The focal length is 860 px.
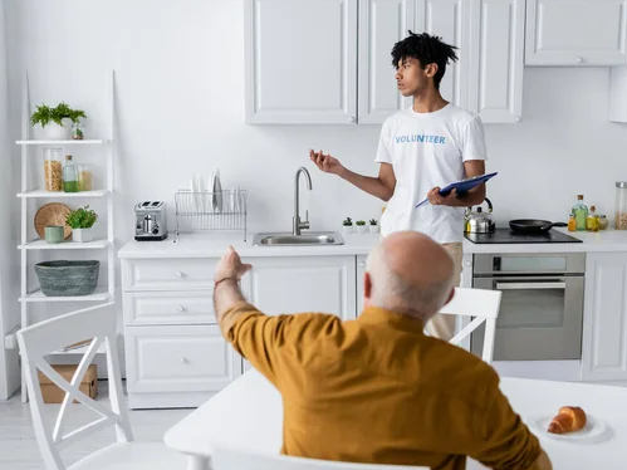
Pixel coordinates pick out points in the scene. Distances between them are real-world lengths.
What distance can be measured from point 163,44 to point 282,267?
138cm

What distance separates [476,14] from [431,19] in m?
0.23

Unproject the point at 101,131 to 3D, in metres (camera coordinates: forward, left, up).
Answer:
(4.64, 1.14, 0.56)

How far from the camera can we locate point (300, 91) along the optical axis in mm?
4301

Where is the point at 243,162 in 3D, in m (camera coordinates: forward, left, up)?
(4.68, 0.38, 0.39)

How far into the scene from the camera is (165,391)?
4302mm

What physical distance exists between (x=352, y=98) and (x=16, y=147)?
1827 millimetres

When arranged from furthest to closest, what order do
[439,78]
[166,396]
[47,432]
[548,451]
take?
[166,396], [439,78], [47,432], [548,451]

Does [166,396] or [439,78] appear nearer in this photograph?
[439,78]

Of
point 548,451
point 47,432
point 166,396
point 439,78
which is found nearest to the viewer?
point 548,451

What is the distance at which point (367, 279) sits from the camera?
5.35ft

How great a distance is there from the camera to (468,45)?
4.32 m

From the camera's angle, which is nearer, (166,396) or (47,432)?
(47,432)

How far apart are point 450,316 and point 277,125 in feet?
5.65

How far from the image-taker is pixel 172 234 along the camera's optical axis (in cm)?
469

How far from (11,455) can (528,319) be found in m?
2.53

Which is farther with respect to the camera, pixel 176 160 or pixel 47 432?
pixel 176 160

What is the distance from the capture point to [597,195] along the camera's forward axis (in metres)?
4.81

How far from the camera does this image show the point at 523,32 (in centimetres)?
434

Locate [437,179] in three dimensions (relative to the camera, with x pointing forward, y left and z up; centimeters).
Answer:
(346, -50, 23)

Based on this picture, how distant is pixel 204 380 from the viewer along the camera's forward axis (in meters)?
4.31

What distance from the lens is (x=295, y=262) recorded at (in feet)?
13.9

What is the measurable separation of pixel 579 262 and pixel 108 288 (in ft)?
8.12
